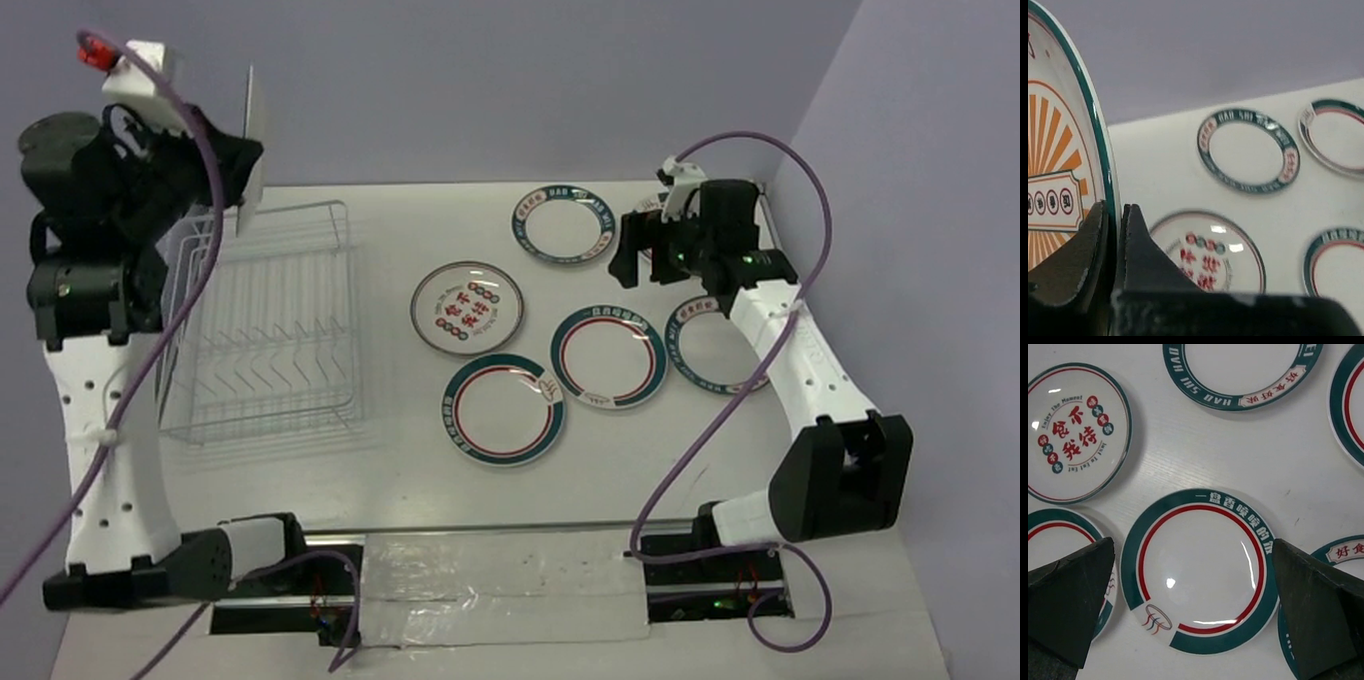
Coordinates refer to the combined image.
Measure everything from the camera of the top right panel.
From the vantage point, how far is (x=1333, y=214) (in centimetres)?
77.6

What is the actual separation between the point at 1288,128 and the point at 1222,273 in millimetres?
362

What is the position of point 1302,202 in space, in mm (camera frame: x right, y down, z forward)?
(192, 63, 776)

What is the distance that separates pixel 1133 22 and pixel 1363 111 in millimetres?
592

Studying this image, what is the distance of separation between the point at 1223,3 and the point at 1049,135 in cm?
52.7

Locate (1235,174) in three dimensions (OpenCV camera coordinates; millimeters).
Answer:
(71, 12, 771)

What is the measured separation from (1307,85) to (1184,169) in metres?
0.368

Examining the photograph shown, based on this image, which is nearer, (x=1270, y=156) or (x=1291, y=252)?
(x=1291, y=252)

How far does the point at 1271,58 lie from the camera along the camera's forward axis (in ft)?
2.610

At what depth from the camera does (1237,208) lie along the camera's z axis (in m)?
0.736

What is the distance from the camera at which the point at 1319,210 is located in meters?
0.774

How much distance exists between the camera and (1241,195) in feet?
2.471

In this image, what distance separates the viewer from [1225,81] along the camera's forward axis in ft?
2.601

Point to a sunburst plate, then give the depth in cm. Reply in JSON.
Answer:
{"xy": [1028, 118], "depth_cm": 18.3}

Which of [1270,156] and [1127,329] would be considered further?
[1270,156]

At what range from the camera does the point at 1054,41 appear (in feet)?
0.508

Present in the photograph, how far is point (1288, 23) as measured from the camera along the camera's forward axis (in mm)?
736

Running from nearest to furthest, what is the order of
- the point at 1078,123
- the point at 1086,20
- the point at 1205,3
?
1. the point at 1078,123
2. the point at 1086,20
3. the point at 1205,3
